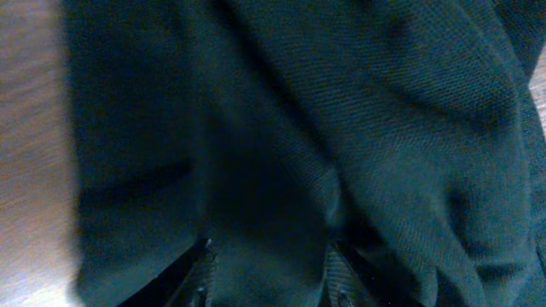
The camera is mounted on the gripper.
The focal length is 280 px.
Operator: Determine whether the black garment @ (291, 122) is within 0.025 m of the end-effector fingertips. (yes/no)
Robot: No.
